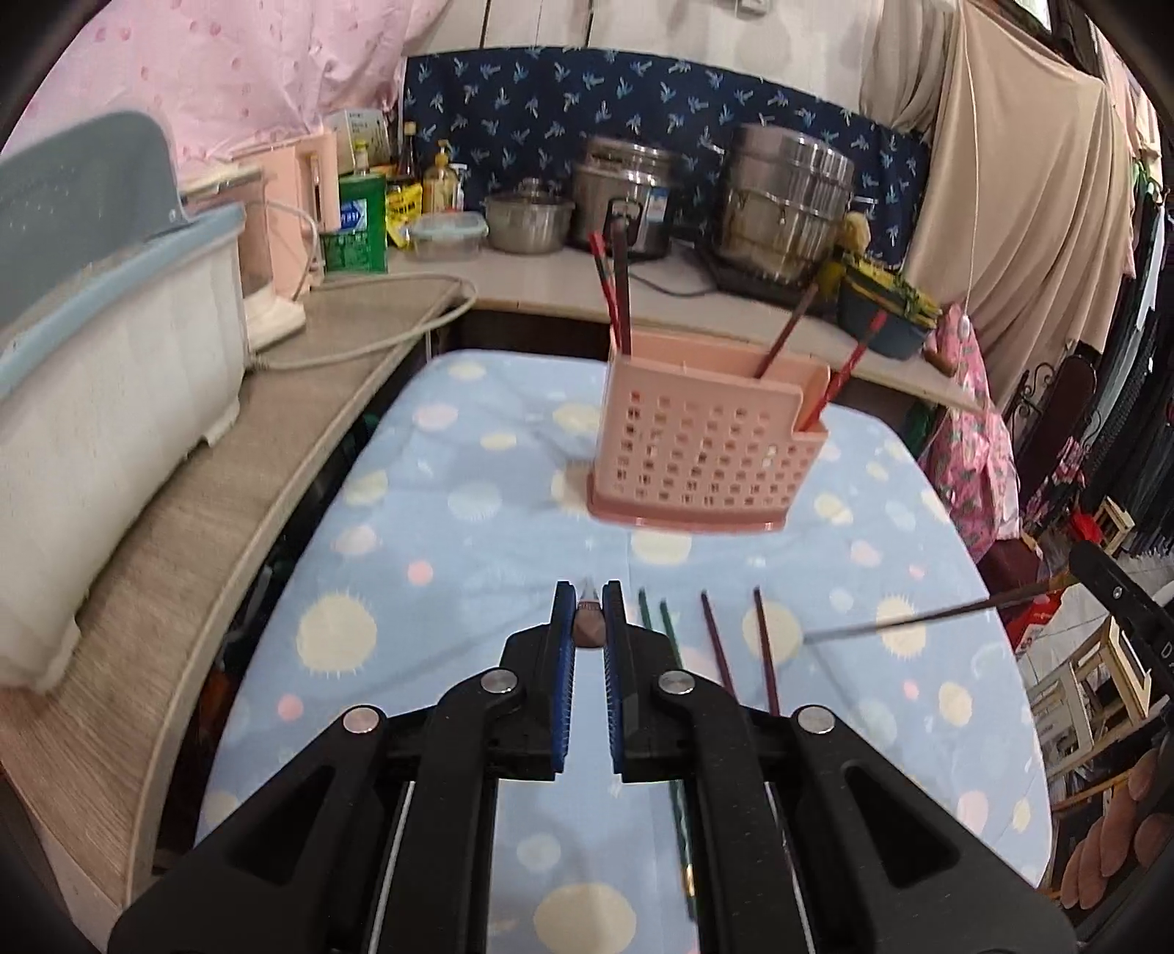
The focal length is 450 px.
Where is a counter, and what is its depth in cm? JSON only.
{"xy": [308, 397], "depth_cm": 35.3}
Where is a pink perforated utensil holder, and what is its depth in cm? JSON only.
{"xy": [701, 452], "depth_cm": 32.6}
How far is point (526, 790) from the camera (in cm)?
21.0
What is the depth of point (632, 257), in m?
0.864
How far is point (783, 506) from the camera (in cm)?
37.6
